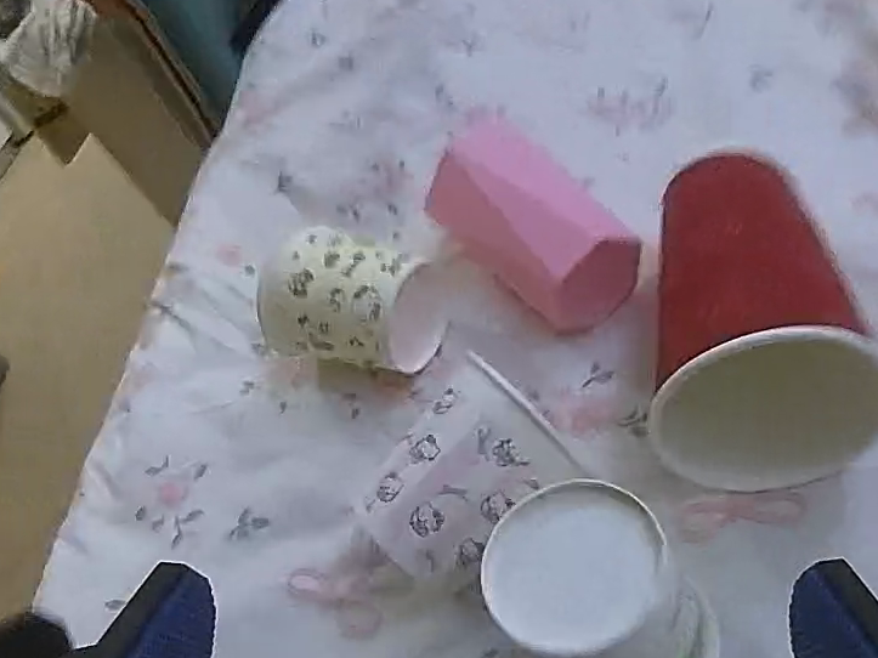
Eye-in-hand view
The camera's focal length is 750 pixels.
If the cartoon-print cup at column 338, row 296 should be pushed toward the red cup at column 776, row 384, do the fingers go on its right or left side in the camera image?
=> left
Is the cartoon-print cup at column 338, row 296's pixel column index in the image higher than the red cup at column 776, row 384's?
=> no
